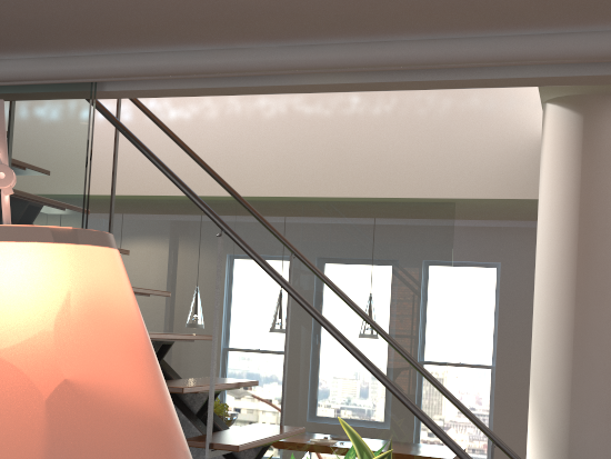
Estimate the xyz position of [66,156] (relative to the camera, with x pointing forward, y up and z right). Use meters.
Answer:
(3.04, 0.23, -0.75)

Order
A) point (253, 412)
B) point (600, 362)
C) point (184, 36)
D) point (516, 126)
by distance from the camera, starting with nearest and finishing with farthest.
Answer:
point (184, 36) → point (600, 362) → point (516, 126) → point (253, 412)

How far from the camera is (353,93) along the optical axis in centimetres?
525

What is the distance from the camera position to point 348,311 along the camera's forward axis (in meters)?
5.27

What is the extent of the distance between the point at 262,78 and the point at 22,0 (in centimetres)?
76

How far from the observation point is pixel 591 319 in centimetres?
402

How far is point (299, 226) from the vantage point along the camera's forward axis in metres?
5.40

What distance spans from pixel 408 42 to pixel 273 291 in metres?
2.87

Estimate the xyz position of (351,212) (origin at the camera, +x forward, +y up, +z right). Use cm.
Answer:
(533, 9, 24)

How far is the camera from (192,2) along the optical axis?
8.09 ft

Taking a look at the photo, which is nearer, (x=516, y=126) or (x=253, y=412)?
(x=516, y=126)

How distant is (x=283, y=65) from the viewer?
109 inches

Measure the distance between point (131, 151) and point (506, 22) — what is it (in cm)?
337

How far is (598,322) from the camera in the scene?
4.03 meters

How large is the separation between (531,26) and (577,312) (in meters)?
1.77

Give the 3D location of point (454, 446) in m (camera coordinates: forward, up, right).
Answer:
(2.84, -0.62, 0.43)

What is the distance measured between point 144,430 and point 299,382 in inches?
175

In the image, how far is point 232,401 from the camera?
5.38m

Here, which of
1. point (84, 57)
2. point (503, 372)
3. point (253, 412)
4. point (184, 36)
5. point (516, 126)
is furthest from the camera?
point (503, 372)

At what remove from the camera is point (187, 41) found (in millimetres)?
2796

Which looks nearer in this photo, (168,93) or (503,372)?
(168,93)

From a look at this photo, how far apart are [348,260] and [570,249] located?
149cm

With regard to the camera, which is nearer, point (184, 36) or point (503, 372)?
point (184, 36)
